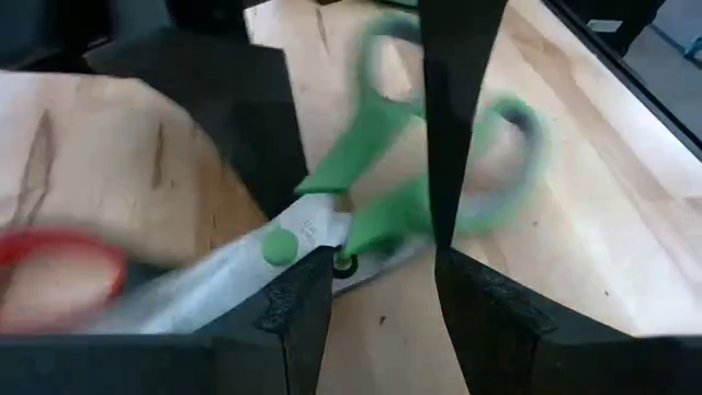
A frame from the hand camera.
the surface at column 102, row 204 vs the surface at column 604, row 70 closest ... the surface at column 102, row 204
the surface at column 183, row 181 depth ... 5.3 inches
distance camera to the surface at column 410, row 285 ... 4.7 inches
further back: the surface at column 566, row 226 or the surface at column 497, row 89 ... the surface at column 497, row 89
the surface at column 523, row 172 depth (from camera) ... 6.3 inches
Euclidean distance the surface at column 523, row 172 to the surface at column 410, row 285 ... 3.2 inches
